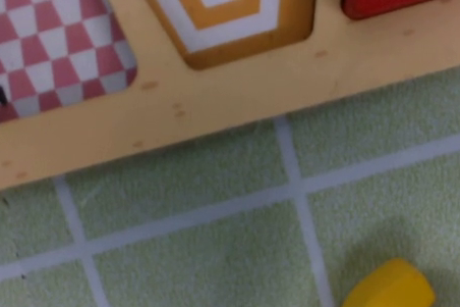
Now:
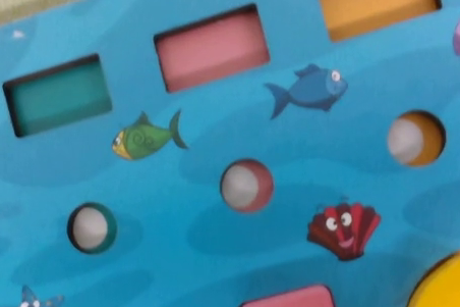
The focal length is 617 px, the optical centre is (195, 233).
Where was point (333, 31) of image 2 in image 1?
out of view
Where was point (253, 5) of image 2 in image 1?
out of view
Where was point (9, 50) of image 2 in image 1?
out of view
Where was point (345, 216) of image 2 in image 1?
out of view
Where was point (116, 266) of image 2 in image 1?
out of view
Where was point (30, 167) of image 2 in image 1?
out of view
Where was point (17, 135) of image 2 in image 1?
out of view
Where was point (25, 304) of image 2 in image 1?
out of view
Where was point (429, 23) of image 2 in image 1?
out of view
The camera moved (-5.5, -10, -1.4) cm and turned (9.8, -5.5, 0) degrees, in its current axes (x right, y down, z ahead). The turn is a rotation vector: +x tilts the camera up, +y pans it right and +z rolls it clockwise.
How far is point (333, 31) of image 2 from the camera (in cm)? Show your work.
Match in image 1: out of view, so can't triangulate
Estimated depth ≈ 14.5 cm
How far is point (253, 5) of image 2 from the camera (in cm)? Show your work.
Match in image 1: out of view, so can't triangulate
Estimated depth ≈ 14.6 cm
